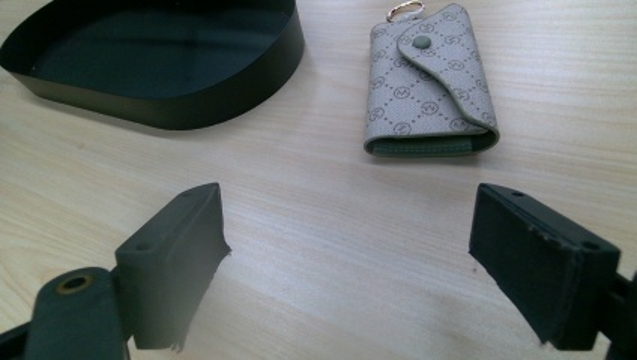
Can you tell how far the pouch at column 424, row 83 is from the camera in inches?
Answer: Approx. 6.9 inches.
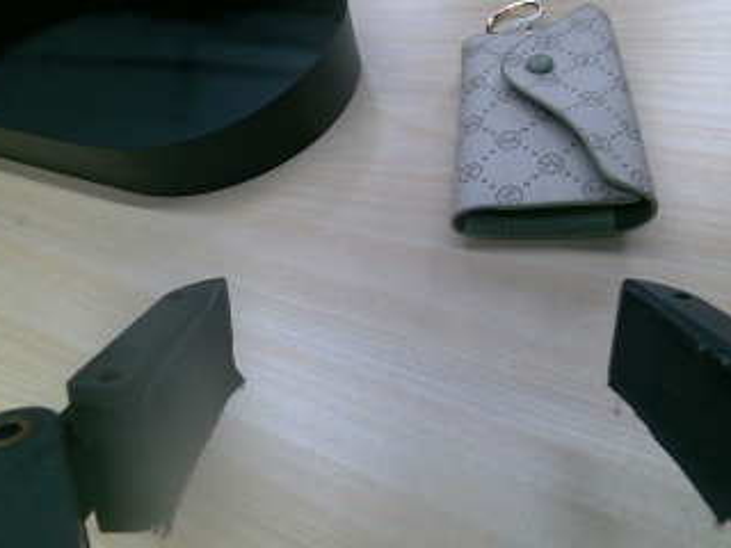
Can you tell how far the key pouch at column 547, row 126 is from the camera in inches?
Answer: Approx. 6.8 inches.
